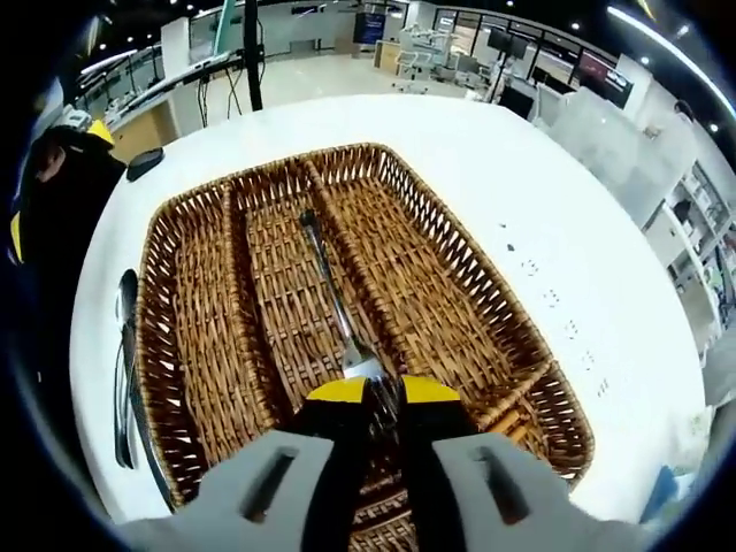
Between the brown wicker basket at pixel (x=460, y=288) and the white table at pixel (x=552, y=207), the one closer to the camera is the brown wicker basket.
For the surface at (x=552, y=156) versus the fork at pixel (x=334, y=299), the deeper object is the surface at (x=552, y=156).
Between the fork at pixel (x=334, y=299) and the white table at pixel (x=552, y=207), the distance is 35.8 centimetres.
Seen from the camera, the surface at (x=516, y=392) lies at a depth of 11.2 centimetres.
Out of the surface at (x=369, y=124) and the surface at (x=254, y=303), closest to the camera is the surface at (x=254, y=303).
